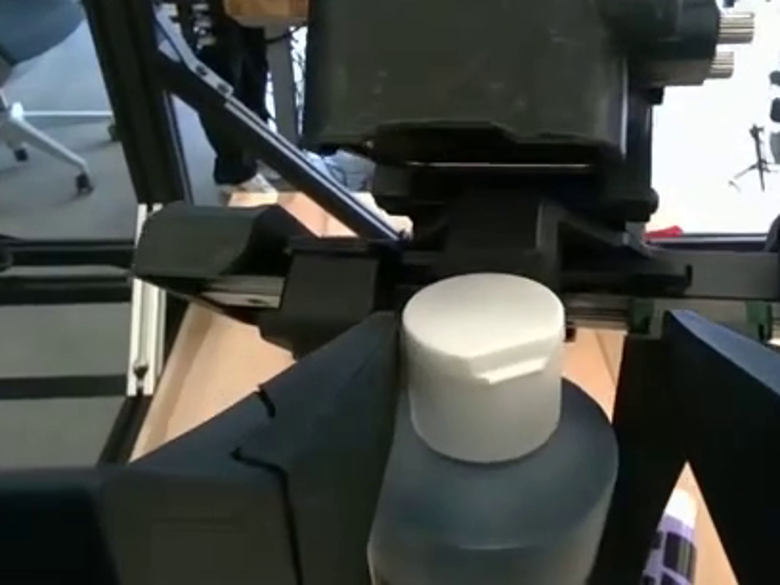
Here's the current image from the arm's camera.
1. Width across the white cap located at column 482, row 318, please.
2.3 centimetres
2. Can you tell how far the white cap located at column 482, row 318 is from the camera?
9.6 centimetres
